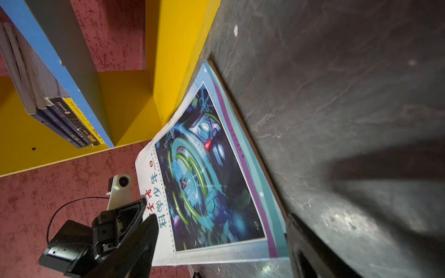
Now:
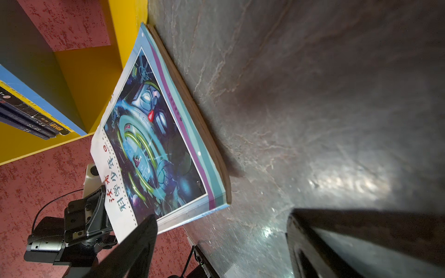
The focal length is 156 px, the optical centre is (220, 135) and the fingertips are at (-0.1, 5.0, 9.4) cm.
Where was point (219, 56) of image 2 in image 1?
[268, 109]
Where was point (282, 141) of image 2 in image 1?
[323, 185]
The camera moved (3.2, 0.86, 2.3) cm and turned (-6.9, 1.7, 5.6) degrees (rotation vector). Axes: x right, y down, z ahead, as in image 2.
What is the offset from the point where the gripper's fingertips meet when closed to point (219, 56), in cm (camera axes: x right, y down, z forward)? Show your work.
In image 1: (268, 109)
Lens distortion: small
Corrected for the turn = (268, 109) rotated by (6.9, -1.7, -5.6) degrees = (261, 85)
Shift in x = 261 - 219 = 42 px
Pixels from centre = 261 - 220 = 41 px
Depth = (focal length * move right - pixels from centre * move ahead) / shift = (156 * 3.2 - 41 * 2.3) / 42 = (499.2 - 94.3) / 42 = 404.9 / 42 = 9.6 cm
Right of the camera ~ -0.1 cm
Down from the camera ~ -4.5 cm
Offset = (right, down, depth) - fingertips = (-0.1, -4.5, 9.6) - (-0.1, 5.0, 9.4) = (0.0, -9.5, 0.2) cm
Is that point where the fingertips would close? no
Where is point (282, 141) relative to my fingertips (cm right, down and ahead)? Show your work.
In image 1: (323, 185)
Lens distortion: small
Corrected for the turn = (323, 185) rotated by (6.9, -1.7, -5.6) degrees = (317, 155)
Shift in x = 317 - 282 = 35 px
Pixels from centre = 317 - 220 = 97 px
Depth = (focal length * move right - pixels from centre * move ahead) / shift = (156 * 3.2 - 97 * 2.3) / 35 = (499.2 - 223.1) / 35 = 276.1 / 35 = 7.9 cm
Right of the camera = (x - centre x) * depth / focal length = (282 - 220) * 7.9 / 156 = 3.1 cm
Down from the camera = (y - centre y) * depth / focal length = (141 - 135) * 7.9 / 156 = 0.3 cm
Offset = (right, down, depth) - fingertips = (3.1, 0.3, 7.9) - (-0.1, 5.0, 9.4) = (3.2, -4.7, -1.5) cm
Is that point where the fingertips would close? no
